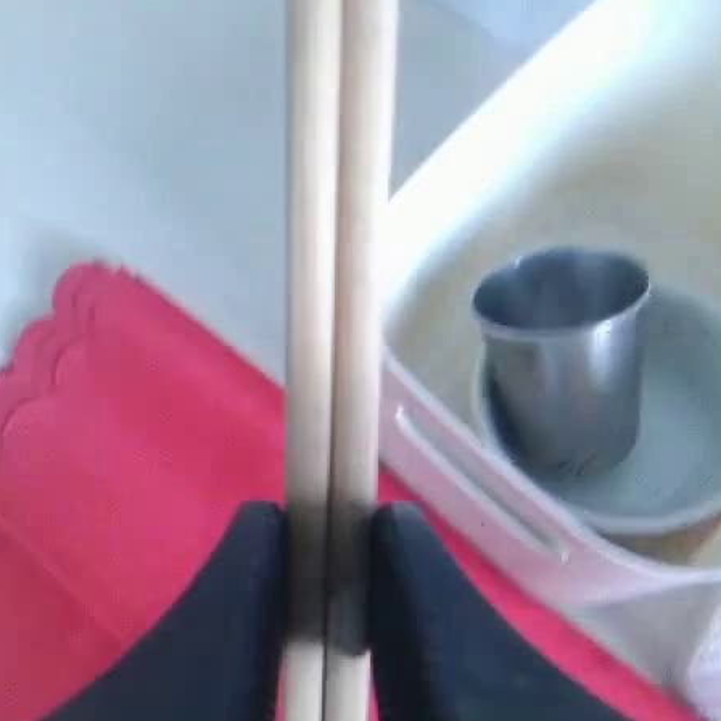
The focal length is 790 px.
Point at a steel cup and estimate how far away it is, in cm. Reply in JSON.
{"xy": [567, 362], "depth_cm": 33.3}
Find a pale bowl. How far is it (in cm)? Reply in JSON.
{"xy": [715, 454], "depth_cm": 36.7}
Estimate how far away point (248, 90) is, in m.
0.505
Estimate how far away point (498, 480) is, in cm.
27.8
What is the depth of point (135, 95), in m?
0.504
